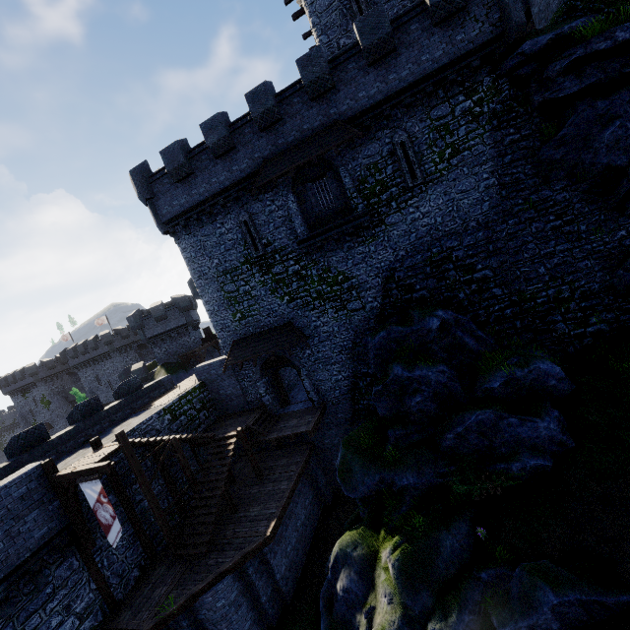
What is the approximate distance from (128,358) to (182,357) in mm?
21322

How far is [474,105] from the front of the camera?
14.2 meters

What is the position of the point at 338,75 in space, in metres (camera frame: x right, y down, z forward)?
(1.11, -11.50, 15.12)

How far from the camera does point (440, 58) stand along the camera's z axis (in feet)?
45.5

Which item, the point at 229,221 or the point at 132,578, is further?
the point at 229,221

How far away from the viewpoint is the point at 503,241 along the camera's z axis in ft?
48.3

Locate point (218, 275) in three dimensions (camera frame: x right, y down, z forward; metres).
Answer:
(-6.09, -2.51, 19.80)

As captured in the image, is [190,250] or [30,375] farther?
[30,375]

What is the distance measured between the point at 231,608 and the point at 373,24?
2546 cm

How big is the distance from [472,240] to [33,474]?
813 inches

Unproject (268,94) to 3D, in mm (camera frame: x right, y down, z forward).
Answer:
(-2331, -11017, 15703)

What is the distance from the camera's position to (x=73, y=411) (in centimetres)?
1773

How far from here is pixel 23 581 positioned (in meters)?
11.0

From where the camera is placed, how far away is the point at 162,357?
1474 inches

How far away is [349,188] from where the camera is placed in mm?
16297

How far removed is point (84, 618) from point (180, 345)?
27.8m

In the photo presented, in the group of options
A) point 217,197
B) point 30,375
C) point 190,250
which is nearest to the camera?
point 217,197

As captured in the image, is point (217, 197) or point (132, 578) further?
point (217, 197)

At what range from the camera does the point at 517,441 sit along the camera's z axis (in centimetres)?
1161

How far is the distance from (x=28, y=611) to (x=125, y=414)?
9870 mm

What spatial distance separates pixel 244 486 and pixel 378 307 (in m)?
12.9

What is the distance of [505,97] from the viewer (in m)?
13.8

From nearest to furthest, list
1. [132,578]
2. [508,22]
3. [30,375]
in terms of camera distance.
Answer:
1. [508,22]
2. [132,578]
3. [30,375]
